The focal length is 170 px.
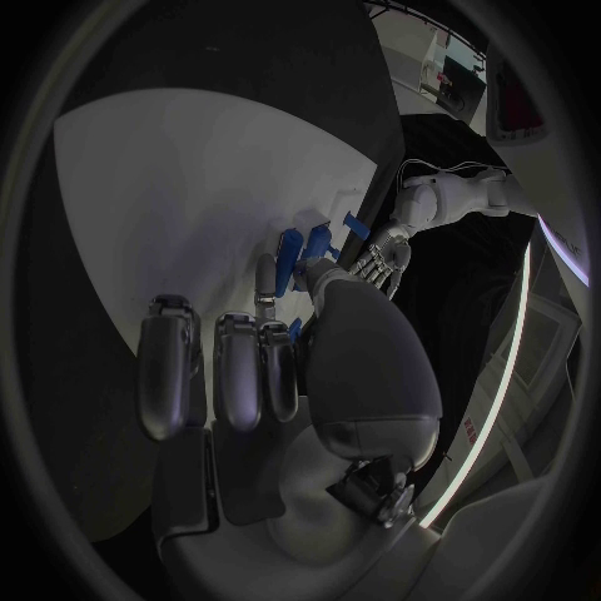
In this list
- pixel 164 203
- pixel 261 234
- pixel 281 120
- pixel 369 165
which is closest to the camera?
pixel 164 203

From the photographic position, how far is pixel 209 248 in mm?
97

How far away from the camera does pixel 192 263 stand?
91 mm

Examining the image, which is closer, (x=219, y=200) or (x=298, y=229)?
(x=219, y=200)

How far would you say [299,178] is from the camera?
12.9 centimetres

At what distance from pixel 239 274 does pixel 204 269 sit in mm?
36

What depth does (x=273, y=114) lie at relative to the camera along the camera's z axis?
3.06 inches

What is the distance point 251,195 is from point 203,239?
0.126 feet

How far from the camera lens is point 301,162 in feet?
0.39

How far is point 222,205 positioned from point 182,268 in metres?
0.04

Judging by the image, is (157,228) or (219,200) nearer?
(157,228)

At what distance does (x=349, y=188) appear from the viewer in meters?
0.23

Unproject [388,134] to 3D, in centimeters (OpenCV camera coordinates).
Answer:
(17.9, -25.6, 23.7)

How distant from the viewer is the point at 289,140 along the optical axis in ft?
0.32

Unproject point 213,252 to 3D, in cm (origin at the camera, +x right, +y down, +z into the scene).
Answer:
(-5.4, -2.5, 10.1)

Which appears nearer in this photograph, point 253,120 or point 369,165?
point 253,120

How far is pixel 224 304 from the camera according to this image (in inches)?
5.47

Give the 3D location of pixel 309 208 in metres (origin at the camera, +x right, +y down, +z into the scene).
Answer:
(0.014, -0.077, 0.167)

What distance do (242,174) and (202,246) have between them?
0.04 m

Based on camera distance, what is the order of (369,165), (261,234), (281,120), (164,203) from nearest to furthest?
(164,203) → (281,120) → (261,234) → (369,165)

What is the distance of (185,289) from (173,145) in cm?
6.9

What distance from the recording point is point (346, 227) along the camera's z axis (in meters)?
0.31

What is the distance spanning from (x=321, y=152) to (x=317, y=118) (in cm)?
2.8
